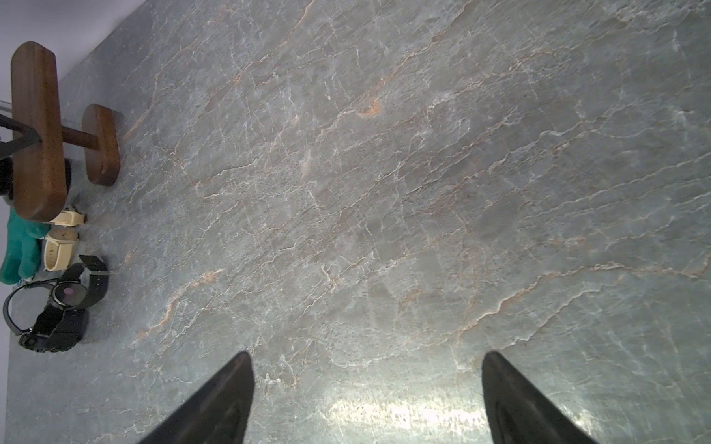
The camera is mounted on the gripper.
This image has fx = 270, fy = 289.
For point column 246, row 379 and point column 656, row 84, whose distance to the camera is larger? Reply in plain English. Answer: Point column 656, row 84 is further.
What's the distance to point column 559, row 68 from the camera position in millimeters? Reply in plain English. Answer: Somewhere near 167 mm.
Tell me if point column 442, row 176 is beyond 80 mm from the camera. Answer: yes
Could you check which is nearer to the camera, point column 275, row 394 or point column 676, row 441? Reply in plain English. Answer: I'd say point column 676, row 441.
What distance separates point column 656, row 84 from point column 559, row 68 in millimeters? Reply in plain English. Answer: I'd say 50 mm.
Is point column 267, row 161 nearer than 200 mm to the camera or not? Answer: no
